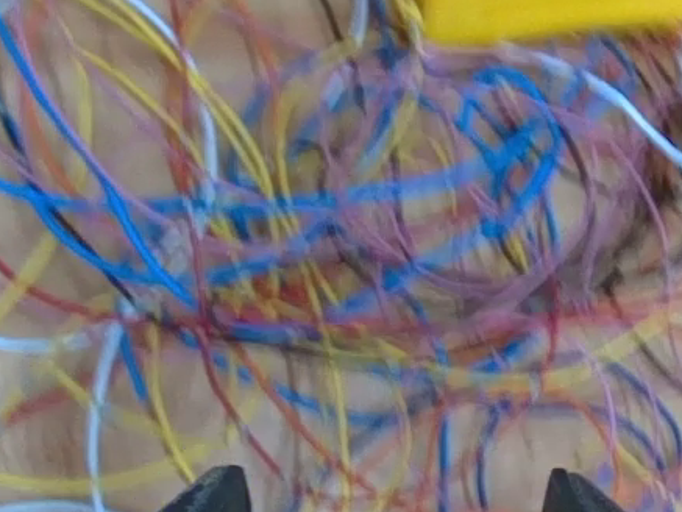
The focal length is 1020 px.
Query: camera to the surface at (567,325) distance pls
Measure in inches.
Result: 11.8 in
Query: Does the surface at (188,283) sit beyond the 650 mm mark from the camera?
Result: no
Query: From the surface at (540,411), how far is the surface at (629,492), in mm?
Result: 39 mm
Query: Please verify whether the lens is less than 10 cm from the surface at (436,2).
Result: no
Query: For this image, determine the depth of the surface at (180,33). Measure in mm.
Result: 279 mm
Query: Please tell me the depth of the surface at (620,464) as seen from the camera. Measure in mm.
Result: 298 mm
